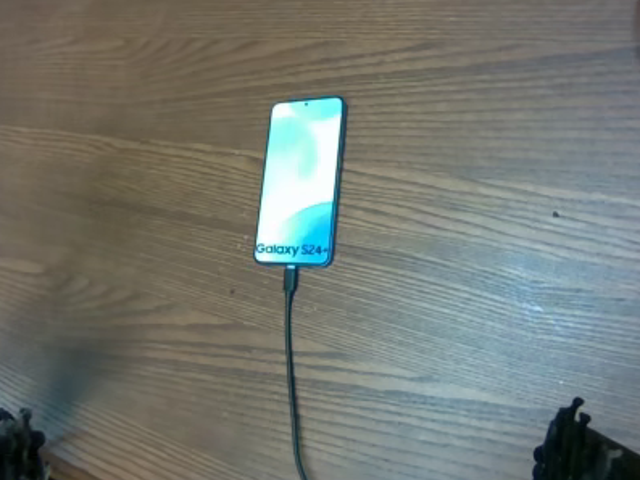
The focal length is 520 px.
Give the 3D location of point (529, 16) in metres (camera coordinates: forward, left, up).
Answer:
(0.449, -0.174, 0.187)

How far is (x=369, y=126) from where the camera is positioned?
47.8 cm

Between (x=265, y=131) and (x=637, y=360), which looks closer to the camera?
(x=637, y=360)

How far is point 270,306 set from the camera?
1.553 feet

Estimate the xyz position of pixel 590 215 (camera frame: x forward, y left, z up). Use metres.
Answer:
(0.399, -0.200, 0.018)

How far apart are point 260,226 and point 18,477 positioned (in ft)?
1.326

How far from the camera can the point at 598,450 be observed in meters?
0.080

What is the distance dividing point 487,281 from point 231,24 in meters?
0.378

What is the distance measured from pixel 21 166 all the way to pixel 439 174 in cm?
51.2

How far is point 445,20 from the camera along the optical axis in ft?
1.558

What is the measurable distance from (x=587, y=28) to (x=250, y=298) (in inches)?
14.18

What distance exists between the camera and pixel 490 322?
1.332 feet

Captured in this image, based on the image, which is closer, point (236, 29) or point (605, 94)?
point (605, 94)

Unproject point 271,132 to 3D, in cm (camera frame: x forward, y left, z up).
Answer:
(50.4, 4.7, 10.3)

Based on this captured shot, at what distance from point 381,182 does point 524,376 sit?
0.193 metres

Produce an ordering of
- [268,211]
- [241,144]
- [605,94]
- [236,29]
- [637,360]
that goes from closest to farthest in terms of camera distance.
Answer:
[637,360]
[605,94]
[268,211]
[241,144]
[236,29]

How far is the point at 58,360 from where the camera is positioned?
549 mm

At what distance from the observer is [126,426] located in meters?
0.500

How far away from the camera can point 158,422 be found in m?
0.488

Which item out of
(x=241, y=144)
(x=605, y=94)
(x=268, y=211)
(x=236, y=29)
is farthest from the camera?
(x=236, y=29)

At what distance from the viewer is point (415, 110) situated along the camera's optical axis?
0.466 m

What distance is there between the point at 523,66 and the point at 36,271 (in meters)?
0.548

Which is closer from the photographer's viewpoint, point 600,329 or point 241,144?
point 600,329
